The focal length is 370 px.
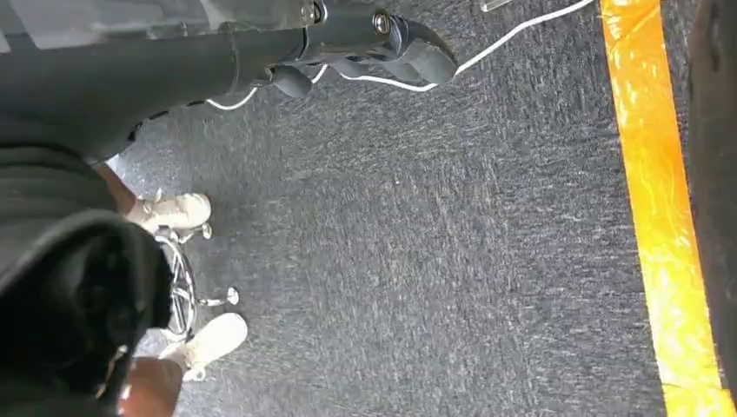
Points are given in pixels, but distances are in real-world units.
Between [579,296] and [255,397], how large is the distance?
0.881m

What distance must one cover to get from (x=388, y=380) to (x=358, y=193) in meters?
0.380

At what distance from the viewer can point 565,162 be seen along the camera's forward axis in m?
0.523

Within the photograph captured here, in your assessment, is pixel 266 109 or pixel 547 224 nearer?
pixel 547 224

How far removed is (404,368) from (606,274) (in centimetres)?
40.0

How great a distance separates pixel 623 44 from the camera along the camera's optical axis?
1.544 feet

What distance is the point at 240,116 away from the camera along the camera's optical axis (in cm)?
92.7

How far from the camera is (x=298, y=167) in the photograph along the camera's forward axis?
2.723 feet

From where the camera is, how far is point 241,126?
0.932 m

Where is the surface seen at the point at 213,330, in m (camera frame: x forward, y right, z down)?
(0.989, -0.431, 0.325)

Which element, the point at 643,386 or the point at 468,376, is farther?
the point at 468,376

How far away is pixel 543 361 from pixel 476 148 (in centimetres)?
34.7

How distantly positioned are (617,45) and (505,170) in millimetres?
213

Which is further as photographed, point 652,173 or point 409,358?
point 409,358

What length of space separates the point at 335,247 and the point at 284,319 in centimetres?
26.3

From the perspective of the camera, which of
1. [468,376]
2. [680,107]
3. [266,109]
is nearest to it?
[680,107]

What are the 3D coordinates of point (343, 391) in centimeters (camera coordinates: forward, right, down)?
(82.1, -6.9, 40.4)

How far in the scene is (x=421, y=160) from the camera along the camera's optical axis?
653mm

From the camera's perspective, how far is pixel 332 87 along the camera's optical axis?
747mm

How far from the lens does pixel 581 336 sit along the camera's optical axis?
0.532 metres

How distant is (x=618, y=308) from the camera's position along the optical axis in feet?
1.647

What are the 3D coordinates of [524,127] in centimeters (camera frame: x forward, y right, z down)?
(54.9, 22.2, -12.1)

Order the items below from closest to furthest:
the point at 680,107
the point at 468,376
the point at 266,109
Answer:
1. the point at 680,107
2. the point at 468,376
3. the point at 266,109
